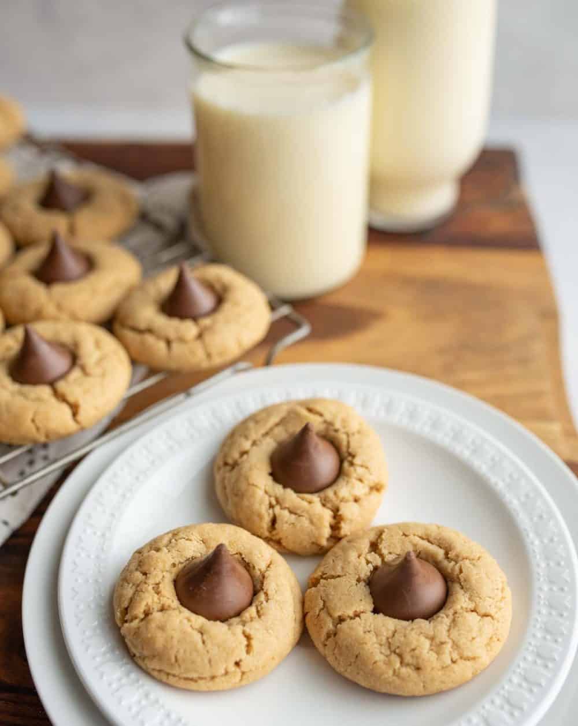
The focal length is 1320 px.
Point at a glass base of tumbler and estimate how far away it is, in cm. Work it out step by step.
Pixel: (411, 207)
Opposite edges: (369, 213), (456, 200)
Size in the image = √((456 − 369)² + (213 − 200)²) = 88 px
Actual size ≈ 3.9 cm
Depth = focal length × actual size ÷ size in the image = 1320 × 3.9 ÷ 88 = 58.5 cm
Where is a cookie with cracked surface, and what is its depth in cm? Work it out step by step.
Pixel: (417, 639)
Opposite edges: (305, 610), (511, 613)
Size in the image = √((511 − 305)² + (613 − 610)²) = 206 px
Actual size ≈ 5.9 cm
Depth = focal length × actual size ÷ size in the image = 1320 × 5.9 ÷ 206 = 37.8 cm
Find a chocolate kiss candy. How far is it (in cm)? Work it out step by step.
Pixel: (215, 586)
Opposite edges: (174, 584), (252, 587)
Size in the image = √((252 − 174)² + (587 − 584)²) = 78 px
Actual size ≈ 2.3 cm
Depth = focal length × actual size ÷ size in the image = 1320 × 2.3 ÷ 78 = 38.9 cm
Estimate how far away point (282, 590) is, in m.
0.388
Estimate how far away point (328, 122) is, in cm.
49.5
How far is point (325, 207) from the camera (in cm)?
52.0
